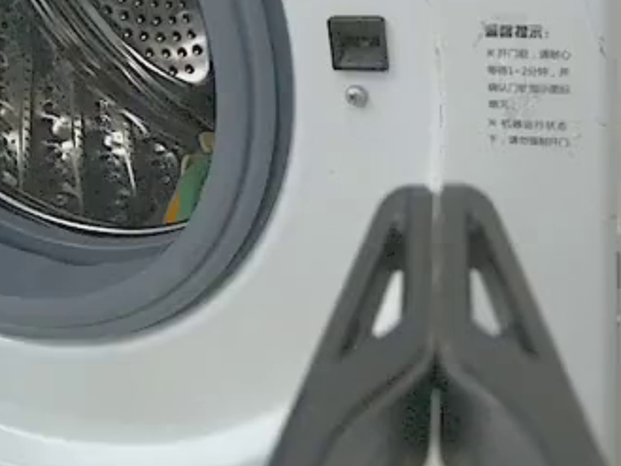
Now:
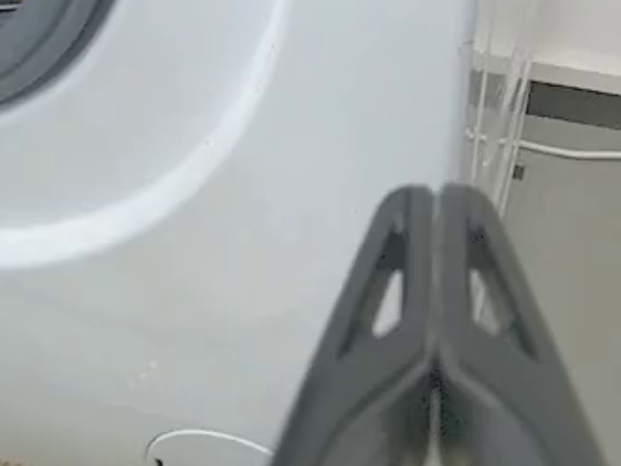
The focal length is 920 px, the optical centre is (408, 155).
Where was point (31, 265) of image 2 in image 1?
out of view
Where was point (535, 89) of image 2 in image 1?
out of view
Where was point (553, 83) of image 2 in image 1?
out of view
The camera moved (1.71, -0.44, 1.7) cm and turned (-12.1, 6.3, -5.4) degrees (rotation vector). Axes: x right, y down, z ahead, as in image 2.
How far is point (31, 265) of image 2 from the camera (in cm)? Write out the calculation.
In image 1: out of view, so can't triangulate
Depth by eye ≈ 46.0 cm
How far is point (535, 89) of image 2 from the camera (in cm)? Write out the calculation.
In image 1: out of view, so can't triangulate
Depth by eye ≈ 95.2 cm
